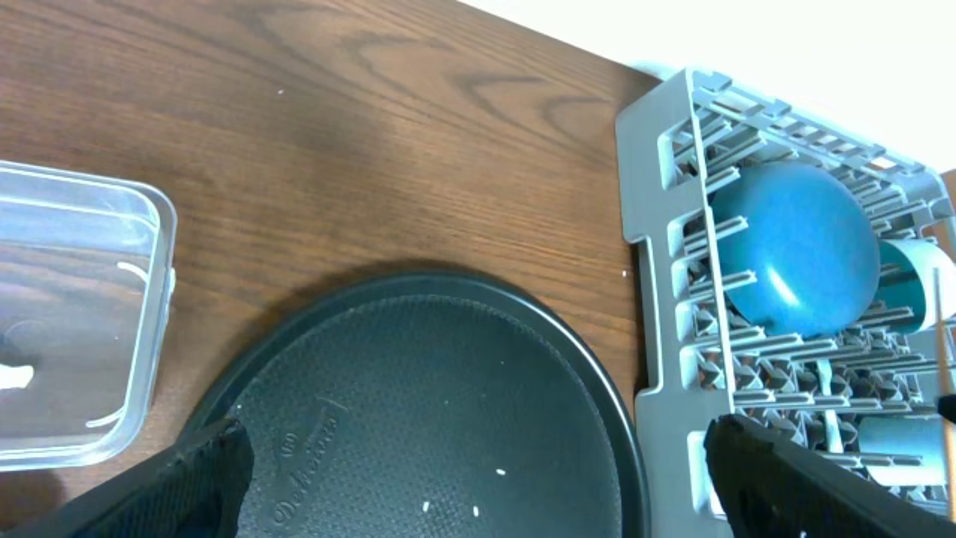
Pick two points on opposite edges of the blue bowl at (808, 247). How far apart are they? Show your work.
Physical size: about 17.5 cm
Opposite edges: (785, 163), (811, 335)
Apparent size = sqrt((811 - 785)^2 + (335 - 163)^2) = 174 px
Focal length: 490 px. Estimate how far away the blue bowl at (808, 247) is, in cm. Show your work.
Distance = focal length * physical size / apparent size = 490 * 17.5 / 174 = 49.3 cm
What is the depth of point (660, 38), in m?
0.55
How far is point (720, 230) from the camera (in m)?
0.46
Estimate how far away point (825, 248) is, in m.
0.47
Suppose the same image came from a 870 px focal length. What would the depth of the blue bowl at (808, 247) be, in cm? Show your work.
Distance = focal length * physical size / apparent size = 870 * 17.5 / 174 = 87.5 cm
